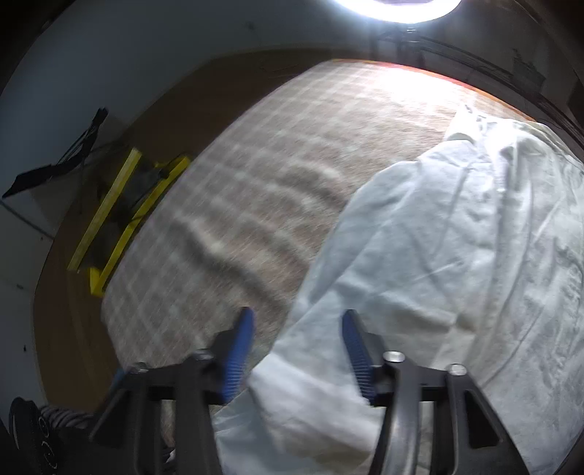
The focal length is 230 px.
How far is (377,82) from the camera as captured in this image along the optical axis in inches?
9.82

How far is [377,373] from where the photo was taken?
6.6cm

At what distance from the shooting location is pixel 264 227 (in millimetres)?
196

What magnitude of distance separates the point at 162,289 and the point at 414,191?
0.26 meters

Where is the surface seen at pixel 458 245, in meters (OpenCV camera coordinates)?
(0.109, -0.005, 0.118)

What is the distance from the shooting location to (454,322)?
0.10 meters

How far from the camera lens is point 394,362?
0.224 ft

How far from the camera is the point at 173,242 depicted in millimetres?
235

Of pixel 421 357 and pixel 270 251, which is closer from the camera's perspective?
pixel 421 357

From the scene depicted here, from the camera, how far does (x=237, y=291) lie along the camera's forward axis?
0.18 m

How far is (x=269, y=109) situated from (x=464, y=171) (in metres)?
0.28

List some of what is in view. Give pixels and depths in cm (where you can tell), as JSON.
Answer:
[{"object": "shirt", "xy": [438, 274], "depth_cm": 11.8}, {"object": "ring light", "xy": [397, 3]}]

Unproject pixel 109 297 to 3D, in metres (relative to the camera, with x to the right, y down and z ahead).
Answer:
(-0.280, 0.068, 0.253)

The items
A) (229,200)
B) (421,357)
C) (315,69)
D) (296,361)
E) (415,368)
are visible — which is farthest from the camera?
(315,69)

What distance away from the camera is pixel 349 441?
0.10 metres

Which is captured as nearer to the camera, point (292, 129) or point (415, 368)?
point (415, 368)

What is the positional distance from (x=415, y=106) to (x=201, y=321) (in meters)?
0.34

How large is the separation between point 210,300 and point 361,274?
129 mm
